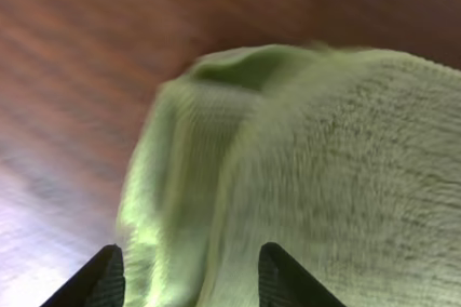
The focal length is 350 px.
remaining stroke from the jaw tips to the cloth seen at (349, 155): 6.1 centimeters
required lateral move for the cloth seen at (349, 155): Right
